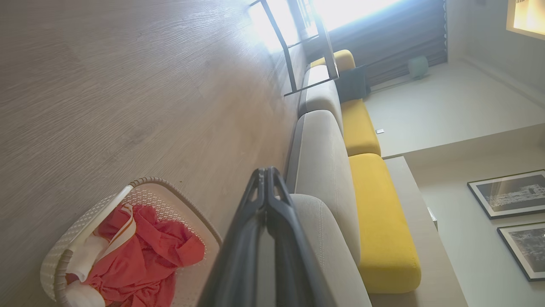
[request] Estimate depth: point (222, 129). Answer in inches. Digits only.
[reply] 33.8
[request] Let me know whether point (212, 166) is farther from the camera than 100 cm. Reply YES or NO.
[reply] NO.
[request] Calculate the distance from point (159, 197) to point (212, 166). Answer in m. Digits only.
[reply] 0.335
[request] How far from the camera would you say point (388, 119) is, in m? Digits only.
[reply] 2.856
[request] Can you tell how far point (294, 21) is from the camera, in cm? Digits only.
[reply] 288.0
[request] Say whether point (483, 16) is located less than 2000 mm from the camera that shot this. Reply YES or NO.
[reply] NO.
